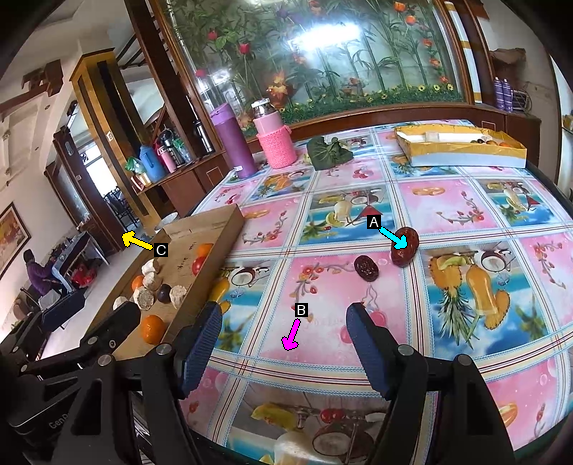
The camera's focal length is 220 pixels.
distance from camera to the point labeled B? I'd say 17.5 centimetres.
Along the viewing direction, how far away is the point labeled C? Looks like 310.0 centimetres.
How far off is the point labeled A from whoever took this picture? Around 18.7 centimetres.
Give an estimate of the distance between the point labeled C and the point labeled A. The distance is about 409.5 centimetres.
